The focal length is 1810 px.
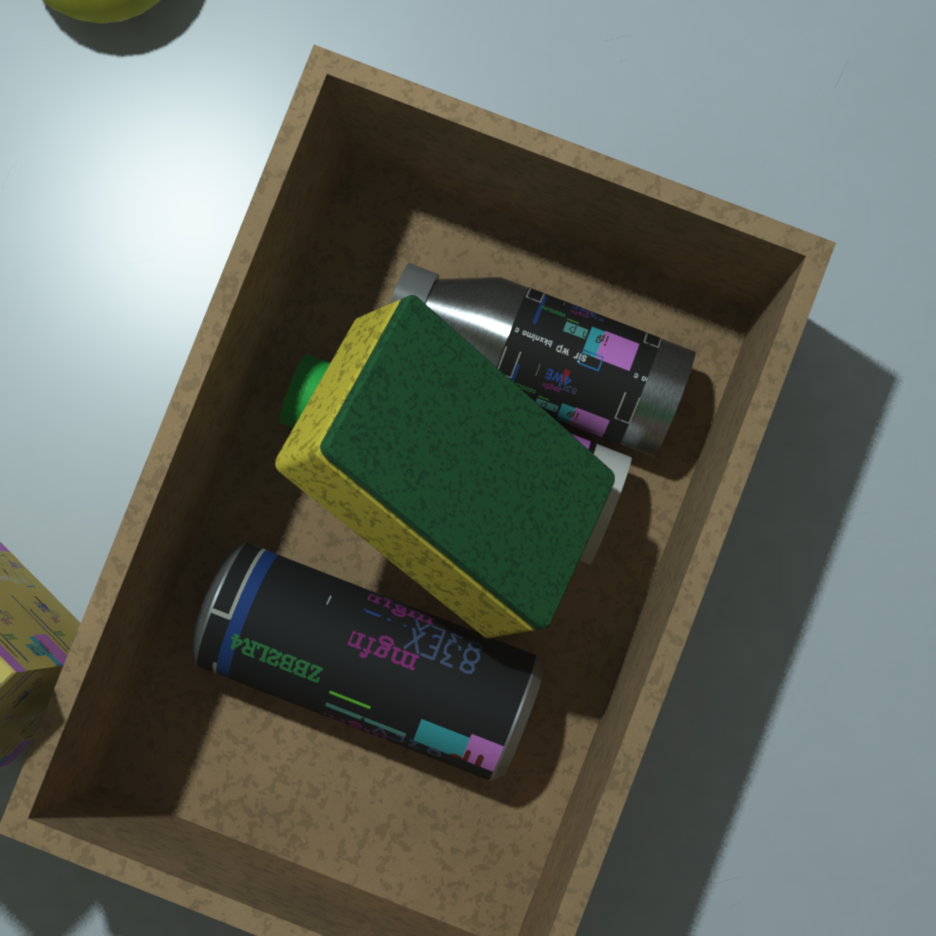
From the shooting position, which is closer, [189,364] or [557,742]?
[189,364]

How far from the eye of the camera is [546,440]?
662 mm

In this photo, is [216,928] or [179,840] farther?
[216,928]

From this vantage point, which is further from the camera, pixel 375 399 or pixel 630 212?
pixel 630 212

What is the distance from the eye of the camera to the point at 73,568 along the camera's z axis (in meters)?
0.755

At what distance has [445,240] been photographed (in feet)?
2.499

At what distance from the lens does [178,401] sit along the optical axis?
0.639 meters

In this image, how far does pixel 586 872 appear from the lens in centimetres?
62.6

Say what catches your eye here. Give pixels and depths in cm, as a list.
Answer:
- sponge (448, 469): 63.2 cm
- bottle (564, 355): 71.1 cm

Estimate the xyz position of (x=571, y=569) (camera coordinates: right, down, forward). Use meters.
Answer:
(0.038, 0.037, 0.658)

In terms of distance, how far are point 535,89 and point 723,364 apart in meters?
0.142

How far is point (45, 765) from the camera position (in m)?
0.630

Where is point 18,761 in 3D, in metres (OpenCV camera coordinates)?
(-0.186, 0.122, 0.749)

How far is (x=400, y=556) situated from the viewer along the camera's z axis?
0.646 m

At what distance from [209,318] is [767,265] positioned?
20.8 centimetres

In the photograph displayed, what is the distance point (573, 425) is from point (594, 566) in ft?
0.204

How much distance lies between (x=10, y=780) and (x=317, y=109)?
1.005 feet

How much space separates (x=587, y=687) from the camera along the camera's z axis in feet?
2.451
